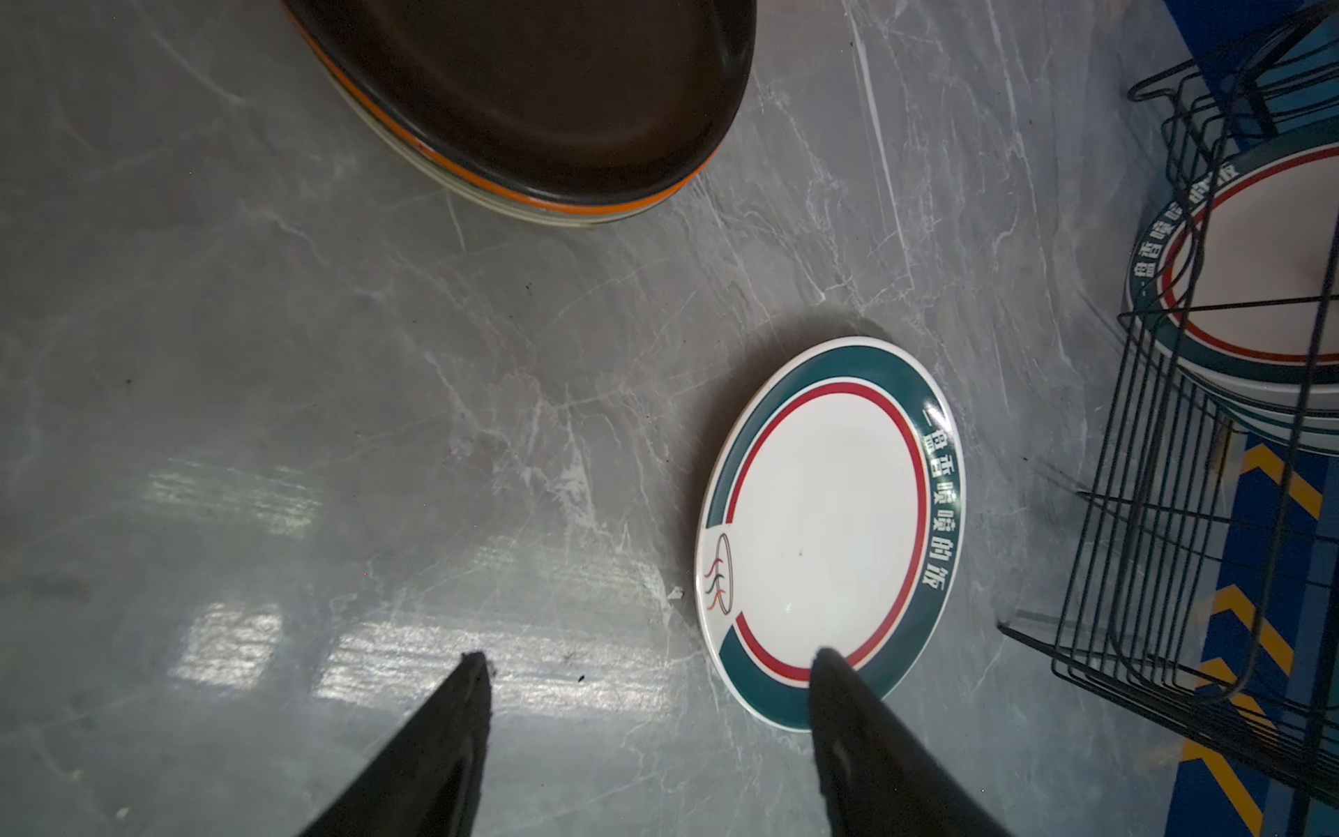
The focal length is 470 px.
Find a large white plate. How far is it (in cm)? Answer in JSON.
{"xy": [830, 527], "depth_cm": 24.1}
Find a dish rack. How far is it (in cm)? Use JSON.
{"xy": [1178, 440], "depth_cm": 44.9}
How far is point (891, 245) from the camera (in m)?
0.256
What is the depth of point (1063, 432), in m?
0.353
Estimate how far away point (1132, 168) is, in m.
0.373
